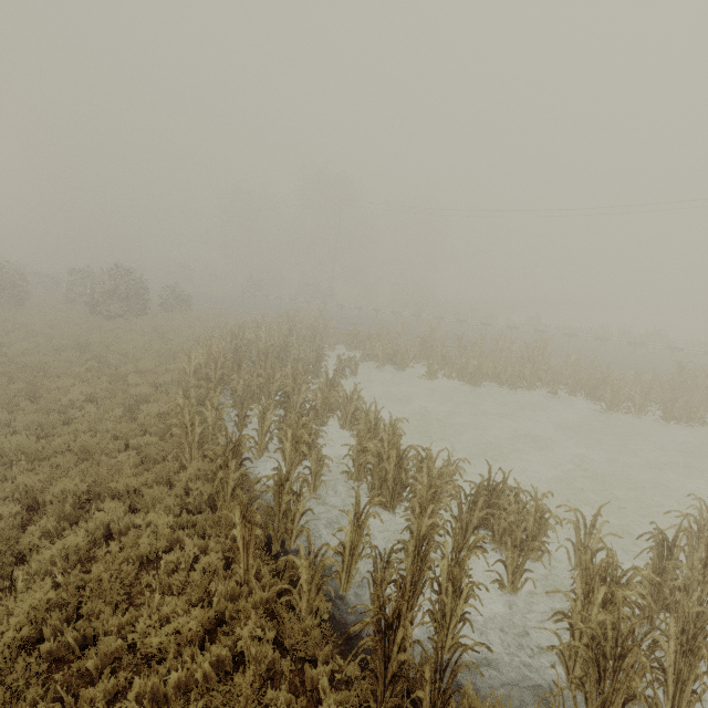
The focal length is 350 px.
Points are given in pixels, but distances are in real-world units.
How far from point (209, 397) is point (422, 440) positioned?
693 centimetres

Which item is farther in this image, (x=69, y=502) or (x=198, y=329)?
(x=198, y=329)

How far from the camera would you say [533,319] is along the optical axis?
99.5 ft

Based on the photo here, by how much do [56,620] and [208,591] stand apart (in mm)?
1838

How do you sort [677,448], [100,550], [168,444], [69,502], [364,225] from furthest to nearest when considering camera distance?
[364,225]
[677,448]
[168,444]
[69,502]
[100,550]

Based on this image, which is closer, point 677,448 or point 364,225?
point 677,448

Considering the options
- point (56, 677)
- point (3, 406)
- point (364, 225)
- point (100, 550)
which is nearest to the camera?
point (56, 677)

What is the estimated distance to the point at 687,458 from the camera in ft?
39.5

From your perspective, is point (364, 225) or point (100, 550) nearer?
point (100, 550)

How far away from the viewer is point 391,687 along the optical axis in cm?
396

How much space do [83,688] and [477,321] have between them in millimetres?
29552

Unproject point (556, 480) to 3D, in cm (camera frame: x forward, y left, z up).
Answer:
(1020, -585, -365)

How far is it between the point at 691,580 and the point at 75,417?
14096mm

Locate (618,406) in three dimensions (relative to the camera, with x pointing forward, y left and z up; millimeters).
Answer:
(14766, -11051, -2192)

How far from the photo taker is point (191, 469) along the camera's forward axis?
7.56m

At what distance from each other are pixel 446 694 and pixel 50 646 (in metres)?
4.80

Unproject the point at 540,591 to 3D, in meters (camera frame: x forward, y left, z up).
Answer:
(6.35, -3.34, -4.25)

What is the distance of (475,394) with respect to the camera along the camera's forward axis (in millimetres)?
16500

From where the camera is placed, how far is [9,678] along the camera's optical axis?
12.1 feet

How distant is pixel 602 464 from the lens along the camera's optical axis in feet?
37.1

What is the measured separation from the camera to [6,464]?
26.2 ft
